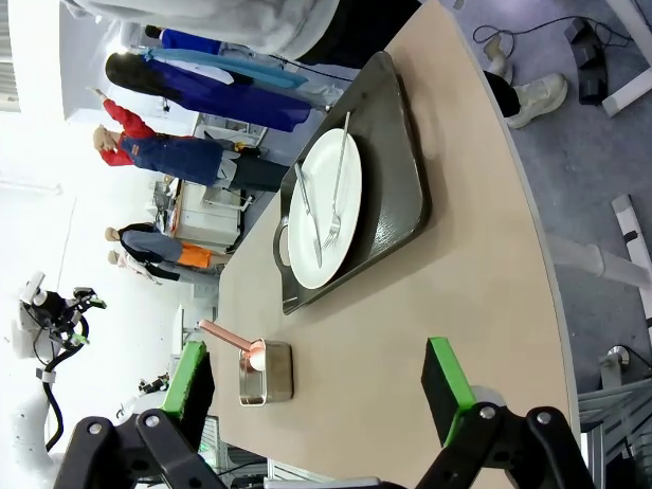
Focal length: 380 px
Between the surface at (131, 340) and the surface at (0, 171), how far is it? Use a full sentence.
The 3D distance between the surface at (0, 171) and the surface at (131, 340) comes to 3.43 metres.
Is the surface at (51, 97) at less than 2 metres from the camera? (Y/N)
N
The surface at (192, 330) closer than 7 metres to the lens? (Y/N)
Y
